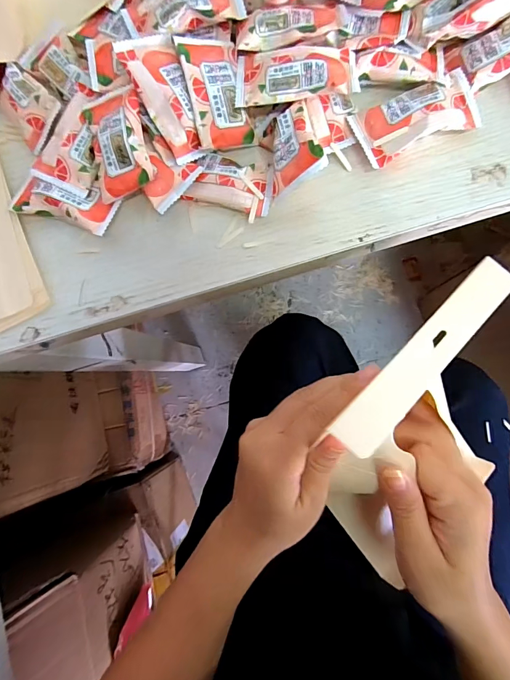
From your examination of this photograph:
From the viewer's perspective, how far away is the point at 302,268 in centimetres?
25.1

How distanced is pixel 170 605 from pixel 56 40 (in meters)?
0.393

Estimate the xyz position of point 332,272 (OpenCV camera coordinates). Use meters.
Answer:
(0.200, -0.174, 0.970)

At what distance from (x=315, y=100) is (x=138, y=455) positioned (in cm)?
65.6

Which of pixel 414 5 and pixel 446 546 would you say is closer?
pixel 446 546

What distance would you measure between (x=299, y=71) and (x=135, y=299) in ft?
0.568

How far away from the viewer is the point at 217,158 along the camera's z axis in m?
0.248

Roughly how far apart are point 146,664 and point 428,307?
86.7 cm

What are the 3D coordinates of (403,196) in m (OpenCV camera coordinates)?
(0.096, -0.092, 0.242)

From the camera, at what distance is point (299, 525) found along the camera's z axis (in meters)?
0.222

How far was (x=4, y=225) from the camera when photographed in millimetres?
252

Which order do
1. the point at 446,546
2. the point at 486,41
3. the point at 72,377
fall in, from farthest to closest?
the point at 72,377
the point at 486,41
the point at 446,546

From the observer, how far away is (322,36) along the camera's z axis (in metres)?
0.235

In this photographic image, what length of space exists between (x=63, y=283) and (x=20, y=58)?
0.525 feet

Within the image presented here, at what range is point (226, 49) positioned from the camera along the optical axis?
0.794 feet

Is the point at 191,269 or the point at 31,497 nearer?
the point at 191,269

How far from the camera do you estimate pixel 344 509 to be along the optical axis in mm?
264

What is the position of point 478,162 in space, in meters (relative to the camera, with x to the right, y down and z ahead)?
(0.143, -0.114, 0.241)

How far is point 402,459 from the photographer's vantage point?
0.218 m

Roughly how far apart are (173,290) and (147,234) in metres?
0.042

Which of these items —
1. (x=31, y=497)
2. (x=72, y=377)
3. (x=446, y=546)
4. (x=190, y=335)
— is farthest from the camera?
(x=190, y=335)

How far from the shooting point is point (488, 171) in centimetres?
24.0

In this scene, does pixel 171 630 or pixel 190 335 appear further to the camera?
pixel 190 335
